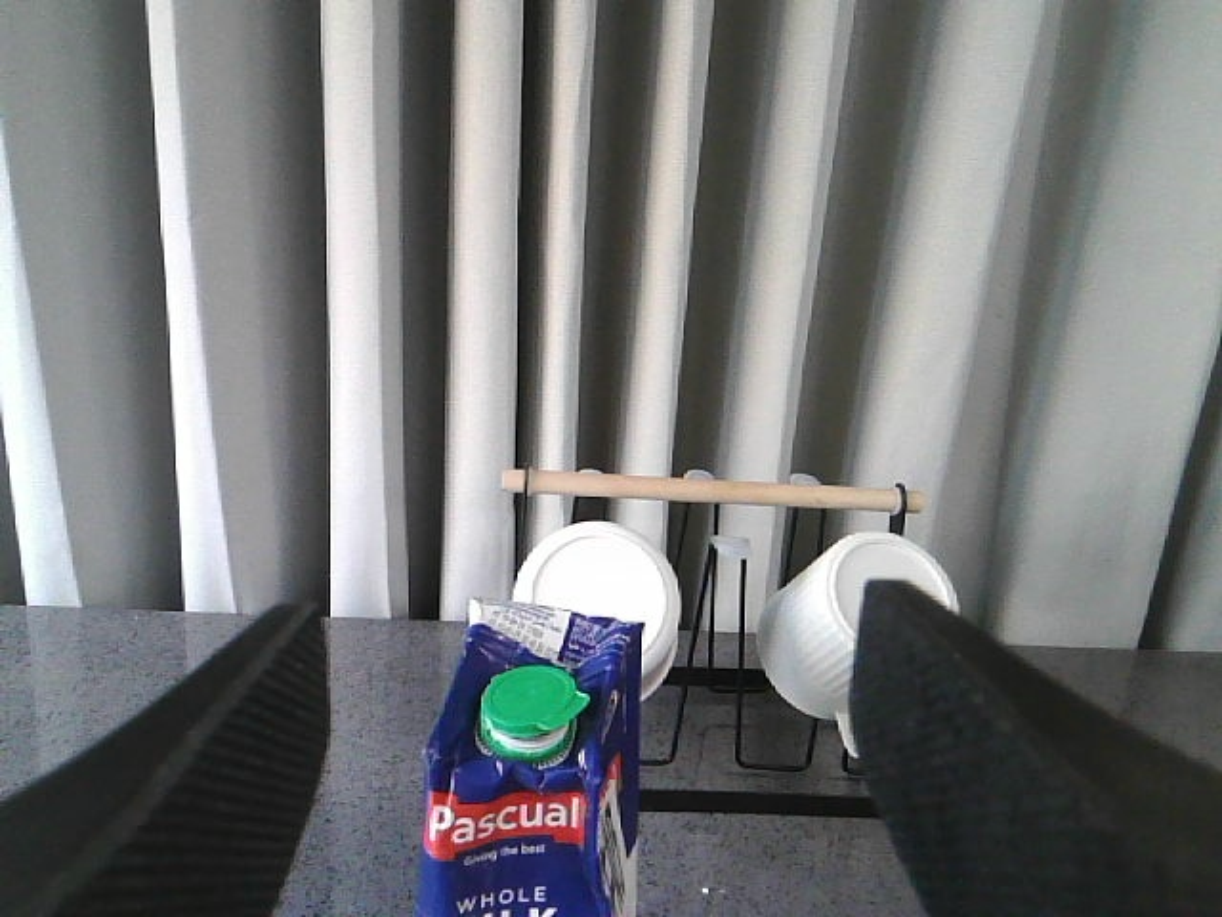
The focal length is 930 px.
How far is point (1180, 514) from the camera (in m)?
0.74
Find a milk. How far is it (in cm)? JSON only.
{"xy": [537, 784], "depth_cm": 28.3}
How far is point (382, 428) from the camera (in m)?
0.66
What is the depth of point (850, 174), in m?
0.64
